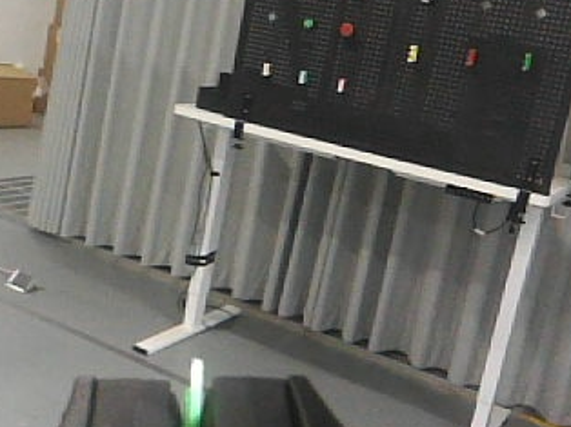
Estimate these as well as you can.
Estimate depth: point (113, 360). In meters, please. Format: JSON

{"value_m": 2.76}

Estimate depth: point (2, 286). In meters, please. Format: JSON

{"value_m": 3.19}

Estimate depth: point (539, 155). In meters, please. Format: JSON

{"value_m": 2.36}

Estimate depth: point (224, 91). In meters, please. Format: JSON

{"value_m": 2.74}

Estimate depth: point (77, 73). In meters, please. Format: JSON

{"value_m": 3.73}

Estimate depth: point (68, 351). In meters, please. Format: JSON

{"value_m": 2.76}

For this image, determine the depth of point (286, 62). In meters, please. Format: JSON

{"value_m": 2.63}

